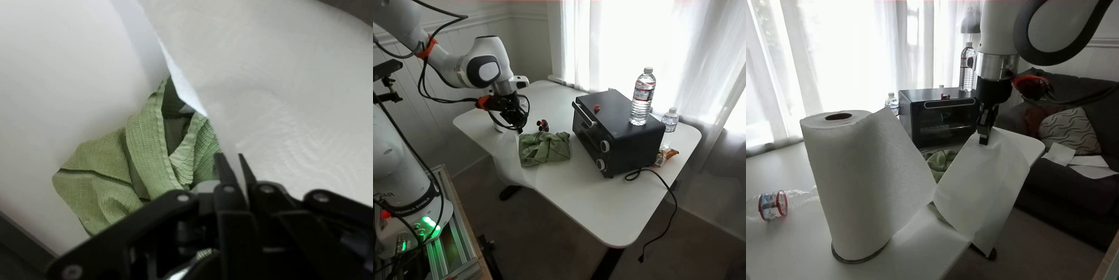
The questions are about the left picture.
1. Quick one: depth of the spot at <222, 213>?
~10.6 cm
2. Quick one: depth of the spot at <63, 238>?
~39.8 cm
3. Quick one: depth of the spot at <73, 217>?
~38.5 cm
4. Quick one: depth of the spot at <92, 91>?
~33.0 cm
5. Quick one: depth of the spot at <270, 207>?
~11.7 cm
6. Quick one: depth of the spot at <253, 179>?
~14.0 cm
